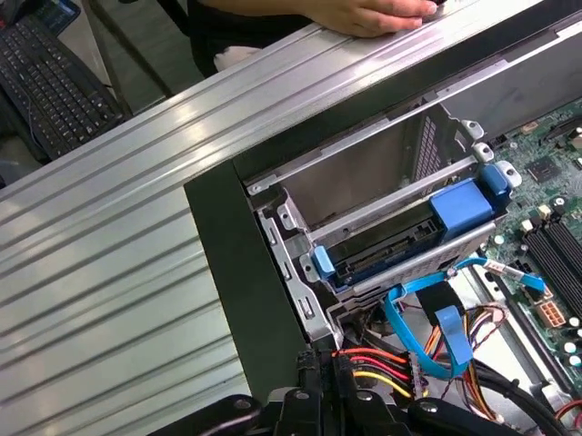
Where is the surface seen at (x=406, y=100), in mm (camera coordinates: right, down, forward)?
(69, -73, 213)

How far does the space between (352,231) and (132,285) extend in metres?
0.310

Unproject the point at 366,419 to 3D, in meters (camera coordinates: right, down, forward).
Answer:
(0.021, 0.055, 0.099)

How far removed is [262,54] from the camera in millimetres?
487

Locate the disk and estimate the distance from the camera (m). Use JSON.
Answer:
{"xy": [382, 256], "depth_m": 0.208}

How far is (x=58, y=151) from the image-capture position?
627 mm

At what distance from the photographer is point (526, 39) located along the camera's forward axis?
0.209 meters

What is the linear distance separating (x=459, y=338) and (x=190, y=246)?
332 millimetres

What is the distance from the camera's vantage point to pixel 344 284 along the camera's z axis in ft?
0.695

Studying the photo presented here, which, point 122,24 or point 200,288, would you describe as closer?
point 200,288

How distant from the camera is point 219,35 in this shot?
2.741ft

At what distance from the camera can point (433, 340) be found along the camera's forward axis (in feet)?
0.851

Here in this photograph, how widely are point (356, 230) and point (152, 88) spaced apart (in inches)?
61.63

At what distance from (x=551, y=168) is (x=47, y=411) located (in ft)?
1.886

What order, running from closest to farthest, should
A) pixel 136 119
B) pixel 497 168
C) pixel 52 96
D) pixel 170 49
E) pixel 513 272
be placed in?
pixel 497 168 → pixel 513 272 → pixel 136 119 → pixel 52 96 → pixel 170 49

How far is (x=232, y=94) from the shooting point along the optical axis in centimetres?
47.6

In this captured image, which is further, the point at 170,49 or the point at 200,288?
the point at 170,49

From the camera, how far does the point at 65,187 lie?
493 millimetres
